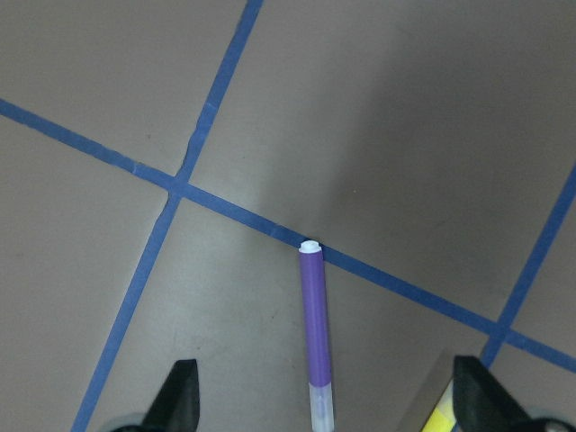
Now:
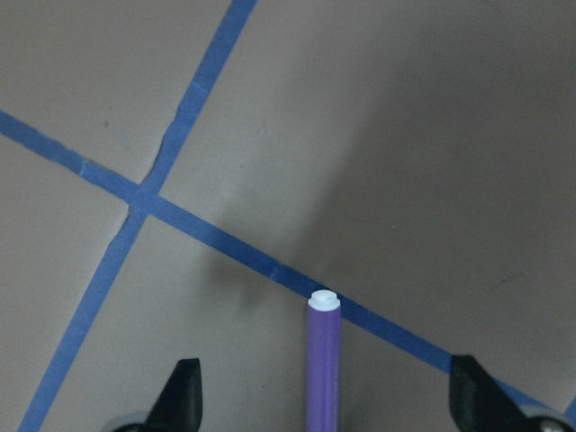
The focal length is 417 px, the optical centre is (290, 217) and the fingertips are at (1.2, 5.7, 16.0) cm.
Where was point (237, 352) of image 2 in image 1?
[251, 292]
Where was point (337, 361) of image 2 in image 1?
[324, 292]
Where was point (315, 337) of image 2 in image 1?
[305, 274]
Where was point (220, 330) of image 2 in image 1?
[239, 277]
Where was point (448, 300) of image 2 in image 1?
[399, 242]
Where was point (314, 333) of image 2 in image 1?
[304, 271]
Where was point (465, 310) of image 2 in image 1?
[413, 248]
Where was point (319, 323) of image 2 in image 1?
[307, 263]
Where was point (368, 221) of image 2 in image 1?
[336, 189]
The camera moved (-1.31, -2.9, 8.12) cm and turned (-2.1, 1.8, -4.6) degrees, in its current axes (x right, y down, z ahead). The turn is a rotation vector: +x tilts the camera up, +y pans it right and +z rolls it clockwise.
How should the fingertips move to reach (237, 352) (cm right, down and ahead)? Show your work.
Same point in image 1: (251, 292)
Lens distortion: small
Corrected for the turn = (251, 292) rotated by (2.1, -1.8, 4.6) degrees = (233, 273)
Disparity in y = 273 − 352 = -79 px
Pixels from centre = 273 − 217 = 56 px
Depth = (focal length × move down − pixels from centre × move ahead) / disparity = (417 × (-2.9) − 56 × 8.12) / (-79) = (-1209.3 − 454.72) / (-79) = -1664.02 / (-79) = 21.1 cm
Right of the camera = (x − centre x) × depth / focal length = (237 − 290) × 21.1 / 417 = -2.7 cm
Down from the camera = (y − centre y) × depth / focal length = (352 − 217) × 21.1 / 417 = 6.8 cm
From the fingertips = (right, down, depth) − fingertips = (-2.7, 6.8, 21.1) − (1.2, 5.7, 16.0) = (-3.9, 1.1, 5.1) cm
Between the fingers? no
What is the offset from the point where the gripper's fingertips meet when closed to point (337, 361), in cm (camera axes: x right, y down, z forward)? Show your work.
Same point in image 1: (324, 292)
Lens distortion: small
Corrected for the turn = (324, 292) rotated by (2.1, -1.8, 4.6) degrees = (305, 278)
Disparity in y = 278 − 361 = -83 px
Pixels from centre = 278 − 217 = 61 px
Depth = (focal length × move down − pixels from centre × move ahead) / disparity = (417 × (-2.9) − 61 × 8.12) / (-83) = (-1209.3 − 495.32) / (-83) = -1704.62 / (-83) = 20.5 cm
Right of the camera = (x − centre x) × depth / focal length = (337 − 290) × 20.5 / 417 = 2.3 cm
Down from the camera = (y − centre y) × depth / focal length = (361 − 217) × 20.5 / 417 = 7.1 cm
From the fingertips = (right, down, depth) − fingertips = (2.3, 7.1, 20.5) − (1.2, 5.7, 16.0) = (1.1, 1.4, 4.5) cm
Between the fingers? no
